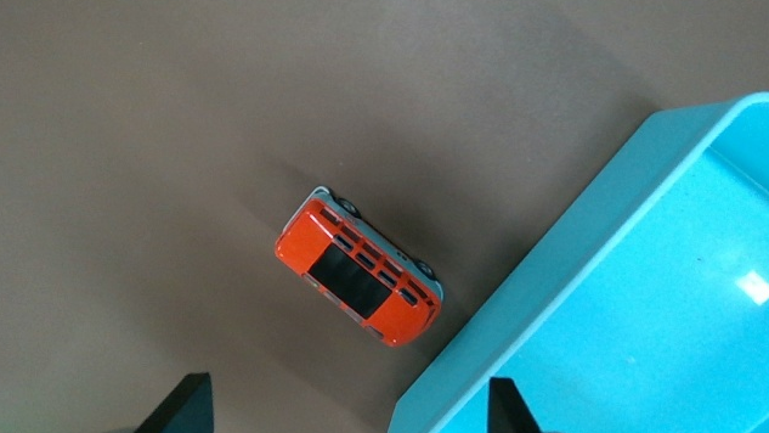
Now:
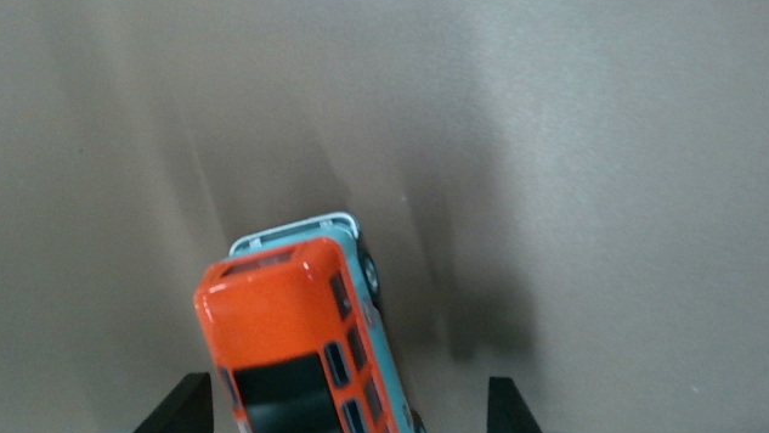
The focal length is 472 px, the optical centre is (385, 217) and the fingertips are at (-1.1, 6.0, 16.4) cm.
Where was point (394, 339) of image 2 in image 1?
[378, 228]
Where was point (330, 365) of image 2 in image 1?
[340, 243]
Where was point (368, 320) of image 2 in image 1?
[353, 222]
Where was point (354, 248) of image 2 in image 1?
[329, 198]
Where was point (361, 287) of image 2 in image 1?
[341, 211]
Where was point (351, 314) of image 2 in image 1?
[340, 222]
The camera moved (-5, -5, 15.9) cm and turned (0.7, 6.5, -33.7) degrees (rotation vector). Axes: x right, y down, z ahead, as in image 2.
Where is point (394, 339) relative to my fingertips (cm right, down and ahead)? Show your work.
In image 1: (378, 228)
Lens distortion: small
With the camera's turn undone = (378, 228) rotated by (-0.7, -6.5, 33.7) degrees = (321, 212)
Parallax in y = 212 - 339 = -127 px
Pixels from centre = 212 - 217 = -5 px
Depth = (focal length * move down - pixels from centre * move ahead) / parallax = (472 * (-5) - (-5) * 15.9) / (-127) = (-2360 - (-79.5)) / (-127) = -2280.5 / (-127) = 18.0 cm
Right of the camera = (x - centre x) * depth / focal length = (394 - 385) * 18.0 / 472 = 0.3 cm
Down from the camera = (y - centre y) * depth / focal length = (339 - 217) * 18.0 / 472 = 4.7 cm
From the fingertips = (right, down, depth) - fingertips = (0.3, 4.7, 18.0) - (-1.1, 6.0, 16.4) = (1.4, -1.3, 1.6) cm
Would the fingertips close on that exact spot? no
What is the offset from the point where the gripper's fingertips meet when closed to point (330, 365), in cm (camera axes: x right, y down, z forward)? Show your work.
In image 1: (340, 243)
Lens distortion: small
With the camera's turn undone = (340, 243) rotated by (-0.7, -6.5, 33.7) degrees = (279, 204)
Parallax in y = 204 - 365 = -161 px
Pixels from centre = 204 - 217 = -13 px
Depth = (focal length * move down - pixels from centre * move ahead) / parallax = (472 * (-5) - (-13) * 15.9) / (-161) = (-2360 - (-206.7)) / (-161) = -2153.3 / (-161) = 13.4 cm
Right of the camera = (x - centre x) * depth / focal length = (330 - 385) * 13.4 / 472 = -1.6 cm
Down from the camera = (y - centre y) * depth / focal length = (365 - 217) * 13.4 / 472 = 4.2 cm
From the fingertips = (right, down, depth) - fingertips = (-1.6, 4.2, 13.4) - (-1.1, 6.0, 16.4) = (-0.5, -1.8, -3.0) cm
Would the fingertips close on that exact spot? no
